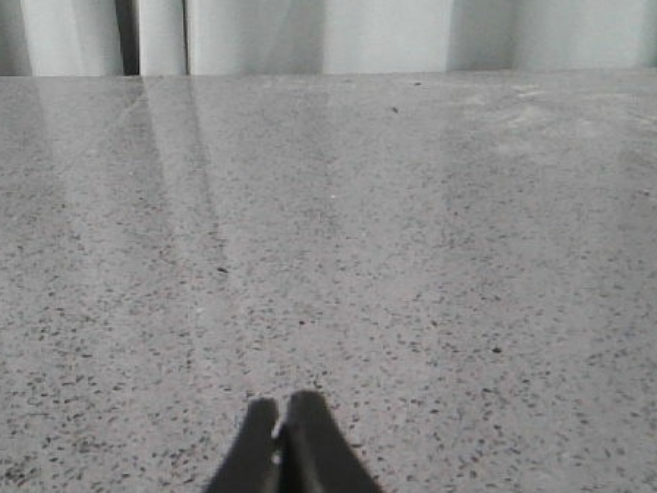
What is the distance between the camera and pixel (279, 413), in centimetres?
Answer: 22.5 centimetres.
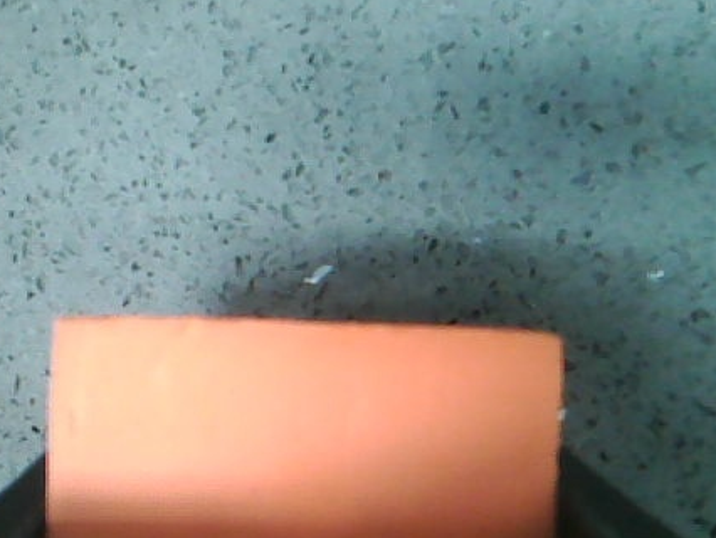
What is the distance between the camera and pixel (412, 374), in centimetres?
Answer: 8.8 centimetres.
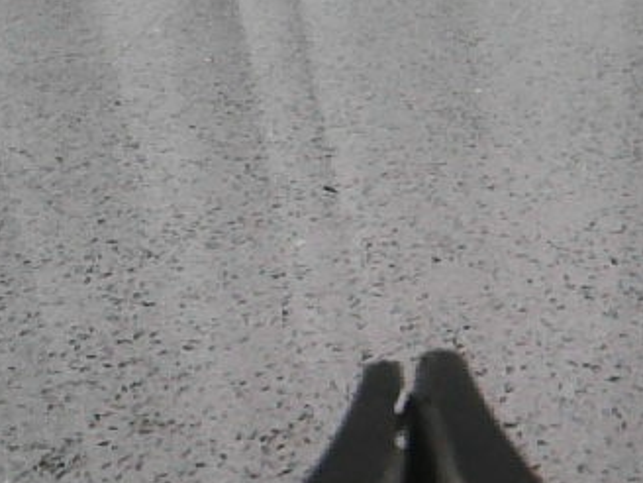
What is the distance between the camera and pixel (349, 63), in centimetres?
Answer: 42.7 centimetres.
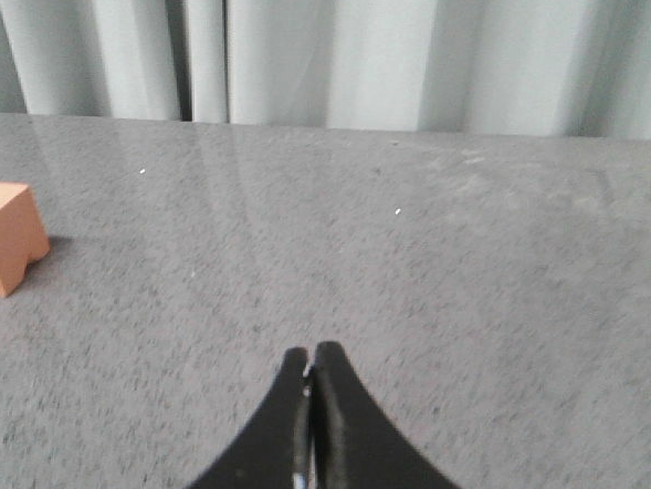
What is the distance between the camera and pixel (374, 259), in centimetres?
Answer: 43.4 centimetres.
